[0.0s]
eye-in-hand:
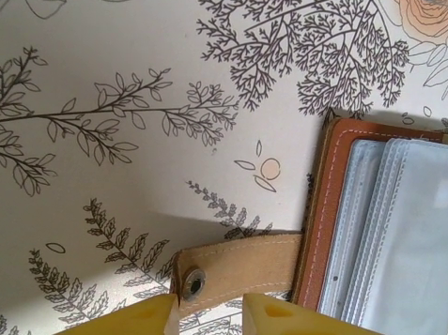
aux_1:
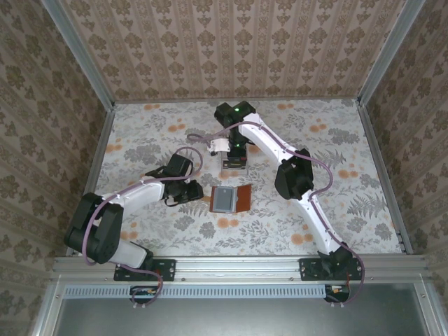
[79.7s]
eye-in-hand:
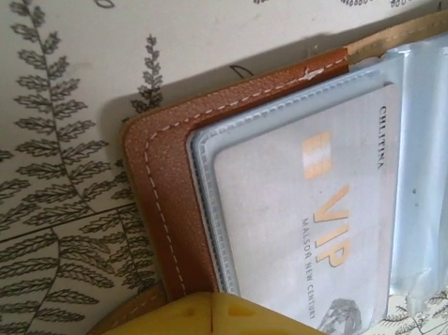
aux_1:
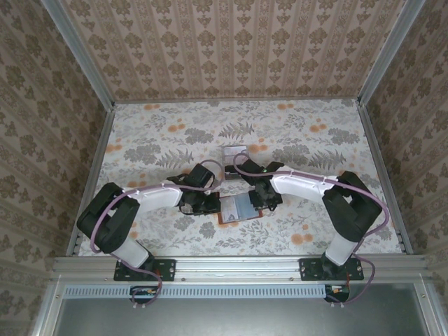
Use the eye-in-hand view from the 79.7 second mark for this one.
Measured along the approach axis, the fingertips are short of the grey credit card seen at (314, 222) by 14 mm.
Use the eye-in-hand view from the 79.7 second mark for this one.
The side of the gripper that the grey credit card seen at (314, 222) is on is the right.
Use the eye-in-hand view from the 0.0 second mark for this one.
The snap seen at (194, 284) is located 22 mm from the end effector's fingertips.
